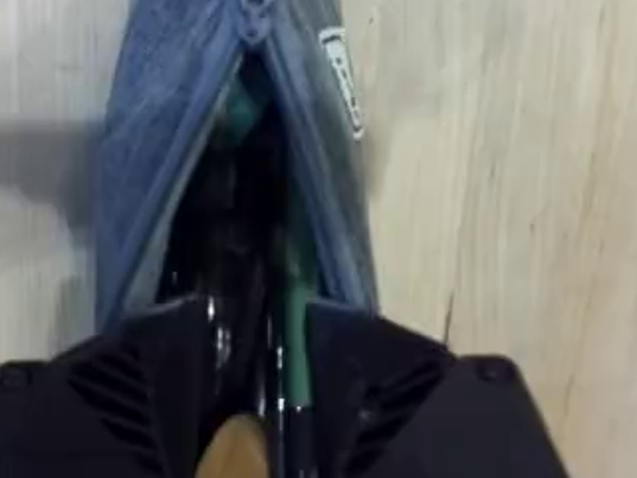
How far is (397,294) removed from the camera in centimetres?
31.6

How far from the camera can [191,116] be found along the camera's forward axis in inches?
7.72

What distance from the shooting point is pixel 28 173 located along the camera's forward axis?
0.268 m

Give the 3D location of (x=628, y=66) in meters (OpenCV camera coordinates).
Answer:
(0.131, -0.073, 0.327)

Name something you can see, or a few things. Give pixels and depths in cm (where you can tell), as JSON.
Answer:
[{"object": "green pen", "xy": [298, 346]}, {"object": "bag", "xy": [143, 159], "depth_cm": 20.5}]

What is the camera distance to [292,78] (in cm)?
19.4

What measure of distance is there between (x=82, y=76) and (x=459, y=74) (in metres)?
0.151

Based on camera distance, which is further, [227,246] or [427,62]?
[427,62]

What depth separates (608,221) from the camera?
0.338 m

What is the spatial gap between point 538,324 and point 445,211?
0.071m

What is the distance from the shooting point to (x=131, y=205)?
0.696ft

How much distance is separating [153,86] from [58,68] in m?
0.068

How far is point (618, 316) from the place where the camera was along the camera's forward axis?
34.8 cm

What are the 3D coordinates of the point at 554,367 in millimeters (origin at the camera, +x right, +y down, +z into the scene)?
(108, 60, 344)

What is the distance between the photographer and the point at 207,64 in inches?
7.66

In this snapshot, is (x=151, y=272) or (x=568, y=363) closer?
(x=151, y=272)

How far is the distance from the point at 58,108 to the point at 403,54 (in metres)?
0.137

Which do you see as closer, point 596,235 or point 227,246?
point 227,246
